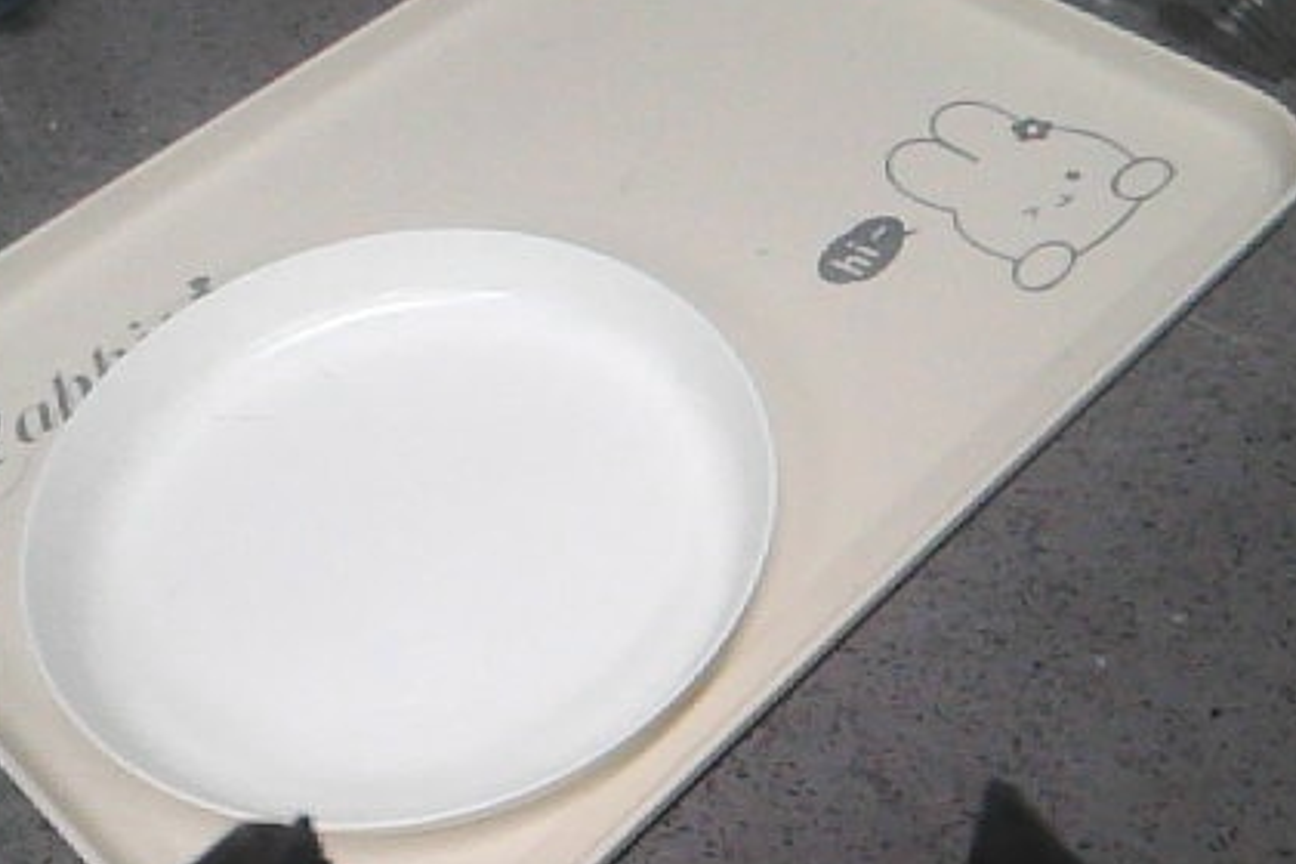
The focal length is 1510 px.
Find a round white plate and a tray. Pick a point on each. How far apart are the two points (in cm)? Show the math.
Round white plate: pixel (408, 523), depth ≈ 38.4 cm
Tray: pixel (930, 189), depth ≈ 44.6 cm
Gap across the image ≈ 17.5 cm
Depth gap = 44.6 − 38.4 = 6.2 cm
Total distance = √(gap across the image² + depth gap²) = √(17.5² + 6.2²) = 18.6 cm
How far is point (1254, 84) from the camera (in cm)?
46.3
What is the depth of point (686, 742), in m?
0.343
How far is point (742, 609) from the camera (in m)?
0.348
